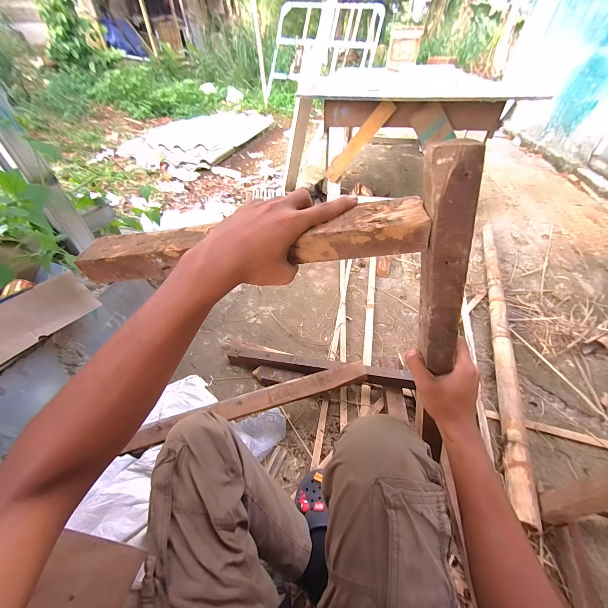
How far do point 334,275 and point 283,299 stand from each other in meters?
0.332

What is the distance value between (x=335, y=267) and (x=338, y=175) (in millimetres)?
834

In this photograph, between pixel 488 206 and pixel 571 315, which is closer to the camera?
pixel 571 315

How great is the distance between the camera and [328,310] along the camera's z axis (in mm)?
1266

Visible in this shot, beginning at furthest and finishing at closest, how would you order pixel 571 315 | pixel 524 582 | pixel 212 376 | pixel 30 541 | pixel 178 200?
pixel 178 200
pixel 571 315
pixel 212 376
pixel 524 582
pixel 30 541

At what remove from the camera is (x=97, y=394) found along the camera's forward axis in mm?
215

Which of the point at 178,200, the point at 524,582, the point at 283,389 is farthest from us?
the point at 178,200

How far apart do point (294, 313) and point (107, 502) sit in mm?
868

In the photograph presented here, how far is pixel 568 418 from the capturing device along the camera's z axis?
89.1 cm

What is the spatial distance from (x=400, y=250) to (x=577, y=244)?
2.082 m

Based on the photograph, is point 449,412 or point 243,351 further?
point 243,351

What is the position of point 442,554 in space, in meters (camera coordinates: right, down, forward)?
(0.148, 0.268, 0.286)

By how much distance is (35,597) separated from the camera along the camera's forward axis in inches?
11.32

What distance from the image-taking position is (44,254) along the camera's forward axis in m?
0.658

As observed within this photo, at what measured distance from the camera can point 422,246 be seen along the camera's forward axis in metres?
0.277

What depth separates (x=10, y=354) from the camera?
637 millimetres

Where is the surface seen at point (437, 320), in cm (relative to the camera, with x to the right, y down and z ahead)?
(15.9, 1.9, 31.7)

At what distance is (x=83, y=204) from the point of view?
3.050 feet

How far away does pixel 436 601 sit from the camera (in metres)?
0.267

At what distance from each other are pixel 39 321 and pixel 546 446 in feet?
4.862

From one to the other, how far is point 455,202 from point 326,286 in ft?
3.843

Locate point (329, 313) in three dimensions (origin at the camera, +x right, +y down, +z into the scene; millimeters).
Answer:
(121, 47, 1252)

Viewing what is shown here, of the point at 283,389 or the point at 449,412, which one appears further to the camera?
the point at 283,389
